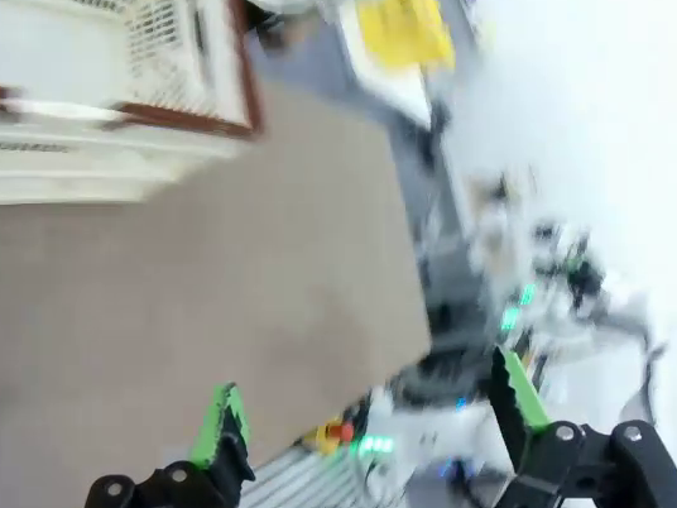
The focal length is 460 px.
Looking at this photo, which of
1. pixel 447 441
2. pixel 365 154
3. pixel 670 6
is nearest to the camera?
pixel 447 441

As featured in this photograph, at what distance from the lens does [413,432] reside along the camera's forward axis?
0.968 metres

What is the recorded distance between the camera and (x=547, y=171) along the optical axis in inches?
138.14

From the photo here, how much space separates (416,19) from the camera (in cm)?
115.2

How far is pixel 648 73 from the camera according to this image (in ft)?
9.432

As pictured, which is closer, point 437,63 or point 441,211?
point 437,63

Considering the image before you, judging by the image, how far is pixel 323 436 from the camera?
2.772 feet

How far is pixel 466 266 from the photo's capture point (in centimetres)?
305.2

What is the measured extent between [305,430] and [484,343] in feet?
6.867

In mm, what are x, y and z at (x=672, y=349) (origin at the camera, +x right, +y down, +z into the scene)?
(2849, 822, 3125)

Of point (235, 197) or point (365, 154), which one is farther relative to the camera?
point (365, 154)

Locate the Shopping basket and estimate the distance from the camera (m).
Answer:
(80,54), 0.452 m

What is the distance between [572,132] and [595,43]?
78.8 centimetres

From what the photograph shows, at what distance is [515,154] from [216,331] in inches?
141.78

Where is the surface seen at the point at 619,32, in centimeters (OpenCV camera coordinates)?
(227.7, -180.0, 292.0)

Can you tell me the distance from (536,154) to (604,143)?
599 mm

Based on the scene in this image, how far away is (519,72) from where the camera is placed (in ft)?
11.332

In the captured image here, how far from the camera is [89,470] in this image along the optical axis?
37.9 centimetres
